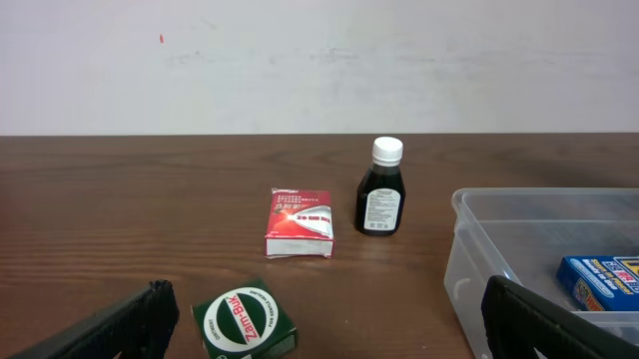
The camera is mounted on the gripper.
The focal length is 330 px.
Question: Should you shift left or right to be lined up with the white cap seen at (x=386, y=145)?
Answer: Right.

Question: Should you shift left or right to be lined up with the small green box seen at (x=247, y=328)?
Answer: Left.

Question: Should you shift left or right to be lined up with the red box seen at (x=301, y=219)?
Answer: Left.

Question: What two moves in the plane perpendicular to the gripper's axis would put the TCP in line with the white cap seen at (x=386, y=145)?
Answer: Right by 66 millimetres, then down by 40 millimetres.

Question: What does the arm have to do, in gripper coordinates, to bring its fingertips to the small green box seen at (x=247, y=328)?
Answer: Left by 55 millimetres, then down by 132 millimetres, then forward by 95 millimetres.

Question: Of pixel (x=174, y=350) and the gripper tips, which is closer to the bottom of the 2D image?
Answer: Pixel (x=174, y=350).

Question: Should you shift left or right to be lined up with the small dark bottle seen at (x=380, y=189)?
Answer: Right.

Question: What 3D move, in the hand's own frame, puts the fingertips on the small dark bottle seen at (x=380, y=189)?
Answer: Right by 62 millimetres, then down by 87 millimetres, then forward by 231 millimetres.

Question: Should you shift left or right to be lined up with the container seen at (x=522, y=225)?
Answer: Right.

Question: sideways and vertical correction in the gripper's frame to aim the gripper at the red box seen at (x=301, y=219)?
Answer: Left by 22 millimetres, then down by 115 millimetres.

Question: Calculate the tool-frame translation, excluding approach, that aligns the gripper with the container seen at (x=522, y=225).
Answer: Right by 180 millimetres, then down by 91 millimetres.

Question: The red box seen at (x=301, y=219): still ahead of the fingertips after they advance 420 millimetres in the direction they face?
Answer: Nope.

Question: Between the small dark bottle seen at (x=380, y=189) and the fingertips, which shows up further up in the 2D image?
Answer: The small dark bottle seen at (x=380, y=189).

